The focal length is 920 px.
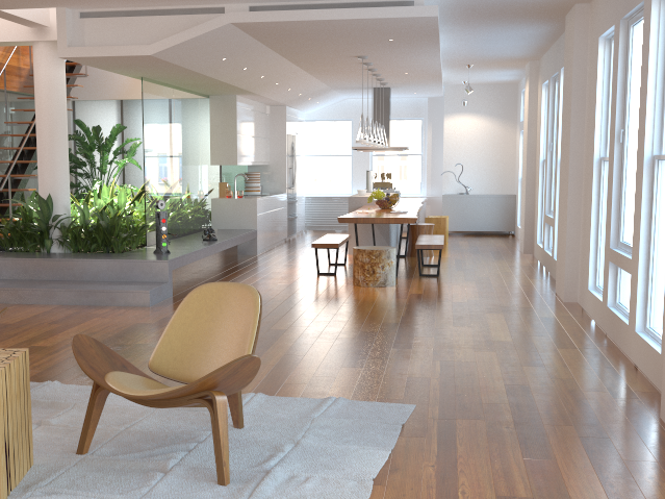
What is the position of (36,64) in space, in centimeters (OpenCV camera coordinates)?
(-309, -194, 961)

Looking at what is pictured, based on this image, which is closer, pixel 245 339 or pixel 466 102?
pixel 245 339

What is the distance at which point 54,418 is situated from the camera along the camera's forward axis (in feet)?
15.1

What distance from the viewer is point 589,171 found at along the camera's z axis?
8.27m

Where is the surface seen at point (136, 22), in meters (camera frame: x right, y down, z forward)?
(-1.78, -2.06, 8.41)

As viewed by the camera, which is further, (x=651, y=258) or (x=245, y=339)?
(x=651, y=258)

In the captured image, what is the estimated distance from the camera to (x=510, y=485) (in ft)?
12.3

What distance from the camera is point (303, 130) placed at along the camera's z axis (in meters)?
17.4

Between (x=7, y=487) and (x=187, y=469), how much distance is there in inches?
29.3

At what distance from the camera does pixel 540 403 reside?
5.05 m

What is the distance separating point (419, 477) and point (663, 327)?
2.19 metres

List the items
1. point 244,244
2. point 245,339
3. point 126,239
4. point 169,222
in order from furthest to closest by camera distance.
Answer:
point 244,244
point 169,222
point 126,239
point 245,339

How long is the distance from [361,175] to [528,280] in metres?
8.07

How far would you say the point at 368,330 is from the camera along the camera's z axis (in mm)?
7243

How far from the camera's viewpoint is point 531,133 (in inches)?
523

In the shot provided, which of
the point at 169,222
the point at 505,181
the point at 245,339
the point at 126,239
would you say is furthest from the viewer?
the point at 505,181

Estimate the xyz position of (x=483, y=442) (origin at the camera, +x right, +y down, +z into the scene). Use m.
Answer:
(0.71, 0.90, 4.34)

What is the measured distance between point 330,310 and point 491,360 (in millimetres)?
2337

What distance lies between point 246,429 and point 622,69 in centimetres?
422

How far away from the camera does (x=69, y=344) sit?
663 cm

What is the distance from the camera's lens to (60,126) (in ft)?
31.9

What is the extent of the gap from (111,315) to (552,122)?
6.34 meters

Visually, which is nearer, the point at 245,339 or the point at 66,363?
the point at 245,339
